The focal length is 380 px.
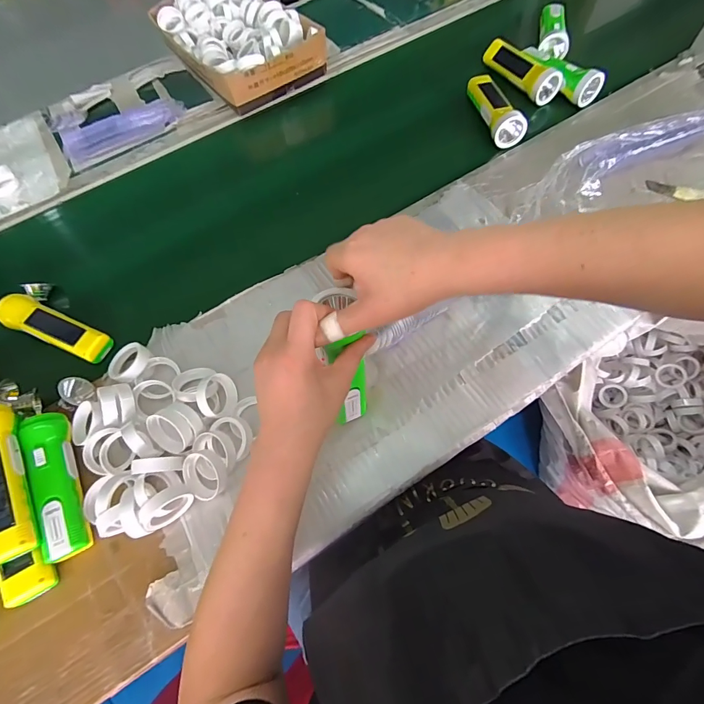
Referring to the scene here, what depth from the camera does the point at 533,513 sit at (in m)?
0.272

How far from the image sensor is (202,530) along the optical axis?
16.24 inches

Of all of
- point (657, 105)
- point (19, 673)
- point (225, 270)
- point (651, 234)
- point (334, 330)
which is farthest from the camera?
point (225, 270)

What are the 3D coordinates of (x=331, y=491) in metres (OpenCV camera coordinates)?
(-0.022, 0.155, 0.418)

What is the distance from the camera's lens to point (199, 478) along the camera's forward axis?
1.423 feet

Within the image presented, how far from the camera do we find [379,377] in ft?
1.578

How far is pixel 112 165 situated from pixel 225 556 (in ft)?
2.263

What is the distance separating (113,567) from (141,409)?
0.171 metres

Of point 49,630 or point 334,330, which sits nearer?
point 334,330

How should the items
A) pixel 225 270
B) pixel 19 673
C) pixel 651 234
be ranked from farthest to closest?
pixel 225 270 > pixel 19 673 > pixel 651 234

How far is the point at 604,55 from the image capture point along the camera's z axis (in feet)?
3.138

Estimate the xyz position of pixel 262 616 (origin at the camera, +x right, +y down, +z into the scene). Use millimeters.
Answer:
(-68, 200, 286)

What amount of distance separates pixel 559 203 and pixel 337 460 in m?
0.475

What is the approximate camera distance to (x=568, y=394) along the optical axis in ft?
2.365

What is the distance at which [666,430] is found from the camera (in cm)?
80.2

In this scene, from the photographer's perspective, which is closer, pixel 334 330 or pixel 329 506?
pixel 334 330

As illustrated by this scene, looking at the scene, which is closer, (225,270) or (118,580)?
(118,580)

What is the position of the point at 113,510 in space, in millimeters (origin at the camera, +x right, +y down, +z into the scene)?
(-242, 161, 383)

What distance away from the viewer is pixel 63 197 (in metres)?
0.638

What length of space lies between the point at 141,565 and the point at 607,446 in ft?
2.408

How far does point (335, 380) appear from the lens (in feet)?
1.056

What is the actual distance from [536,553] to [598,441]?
561mm

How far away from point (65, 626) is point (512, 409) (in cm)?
52.9
